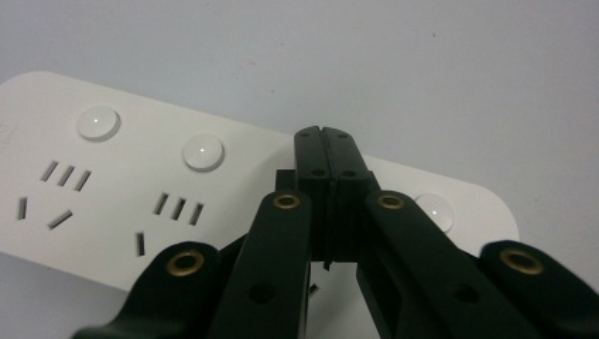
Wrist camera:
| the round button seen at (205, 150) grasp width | 1.5 centimetres |
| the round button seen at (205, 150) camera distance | 11.2 centimetres |
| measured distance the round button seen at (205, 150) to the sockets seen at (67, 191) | 4.8 centimetres |
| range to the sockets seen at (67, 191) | 10.4 centimetres |
